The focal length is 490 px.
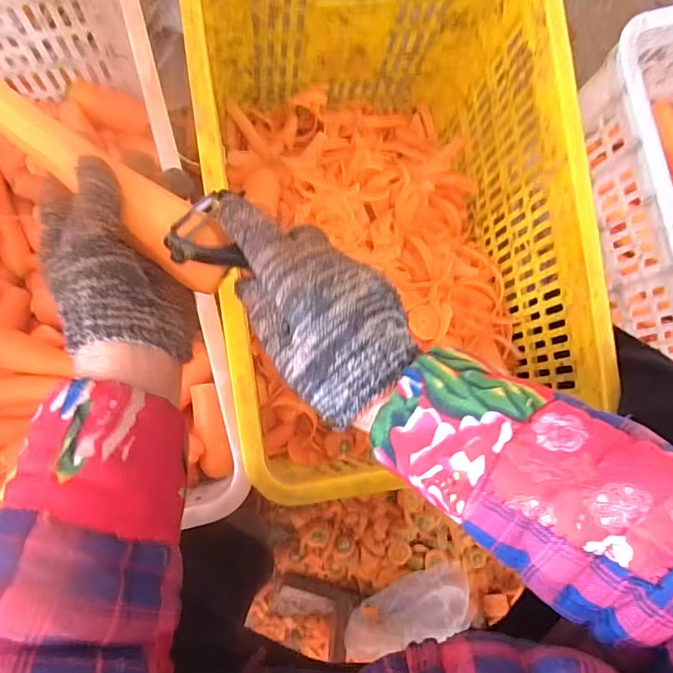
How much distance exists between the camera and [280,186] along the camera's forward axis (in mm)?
627

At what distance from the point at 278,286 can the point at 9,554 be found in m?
0.178

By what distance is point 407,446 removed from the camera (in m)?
0.251

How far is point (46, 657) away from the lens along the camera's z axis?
0.189 metres

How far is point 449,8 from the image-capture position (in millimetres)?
628

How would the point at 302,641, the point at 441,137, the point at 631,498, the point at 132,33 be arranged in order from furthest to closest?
1. the point at 441,137
2. the point at 302,641
3. the point at 132,33
4. the point at 631,498

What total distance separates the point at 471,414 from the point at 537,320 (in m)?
0.387

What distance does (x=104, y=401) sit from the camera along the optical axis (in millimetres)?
235

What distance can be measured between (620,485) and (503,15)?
0.567 m

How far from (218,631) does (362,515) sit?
11.44 inches

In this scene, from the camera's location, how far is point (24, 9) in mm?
502

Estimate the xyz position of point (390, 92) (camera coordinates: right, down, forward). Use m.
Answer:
(0.074, -0.339, 0.758)

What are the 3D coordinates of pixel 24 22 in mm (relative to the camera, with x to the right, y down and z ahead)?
(-310, -305, 513)

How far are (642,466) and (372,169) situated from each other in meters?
0.527

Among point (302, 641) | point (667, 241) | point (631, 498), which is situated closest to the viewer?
point (631, 498)

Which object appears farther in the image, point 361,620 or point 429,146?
point 429,146

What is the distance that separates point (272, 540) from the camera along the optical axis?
690mm

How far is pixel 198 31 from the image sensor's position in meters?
0.473

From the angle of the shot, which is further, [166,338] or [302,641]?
[302,641]

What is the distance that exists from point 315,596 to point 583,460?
553 millimetres

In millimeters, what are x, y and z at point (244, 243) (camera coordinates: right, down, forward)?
(-50, -48, 271)

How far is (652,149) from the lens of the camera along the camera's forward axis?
0.557 metres

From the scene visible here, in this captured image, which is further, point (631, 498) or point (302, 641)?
point (302, 641)
